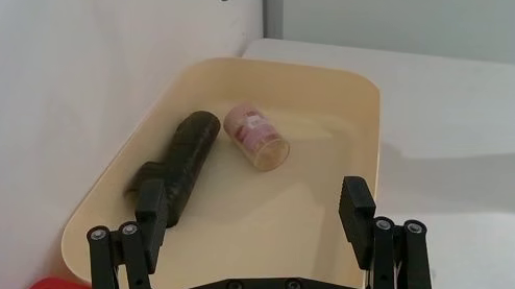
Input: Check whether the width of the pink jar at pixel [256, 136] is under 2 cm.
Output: No
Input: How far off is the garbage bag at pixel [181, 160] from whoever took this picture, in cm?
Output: 43.9
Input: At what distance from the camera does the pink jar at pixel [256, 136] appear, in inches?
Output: 18.7
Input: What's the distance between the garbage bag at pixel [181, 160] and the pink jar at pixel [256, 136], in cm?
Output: 9.3
